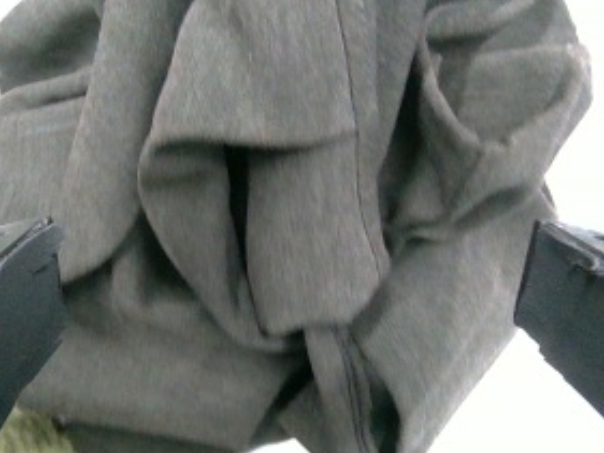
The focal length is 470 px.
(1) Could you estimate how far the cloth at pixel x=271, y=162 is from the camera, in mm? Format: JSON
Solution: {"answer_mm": 107}
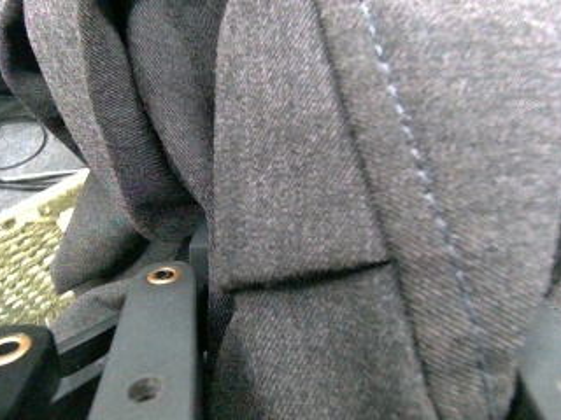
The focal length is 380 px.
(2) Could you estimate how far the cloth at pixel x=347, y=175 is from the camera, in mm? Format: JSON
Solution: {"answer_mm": 58}
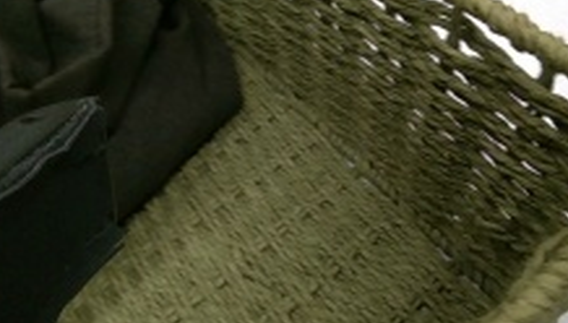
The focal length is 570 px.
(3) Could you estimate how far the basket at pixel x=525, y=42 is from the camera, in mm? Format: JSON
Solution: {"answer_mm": 117}
